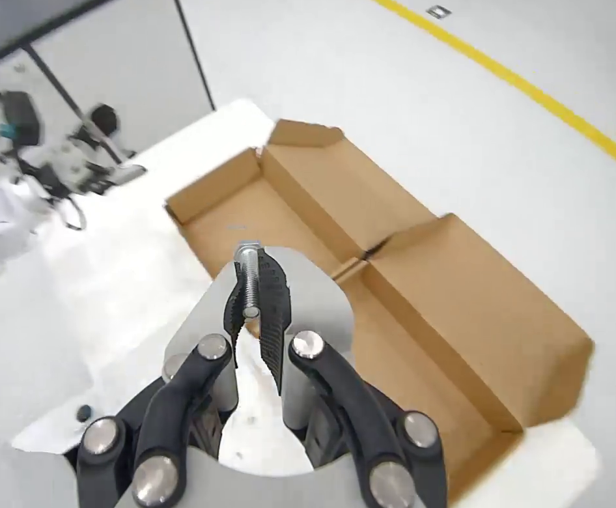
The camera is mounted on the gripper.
The bolt at pixel [246, 262] lies at roughly 13 cm from the camera.
The surface at [88, 51] lies at roughly 68 cm from the camera.
The surface at [350, 46] lies at roughly 193 cm from the camera.
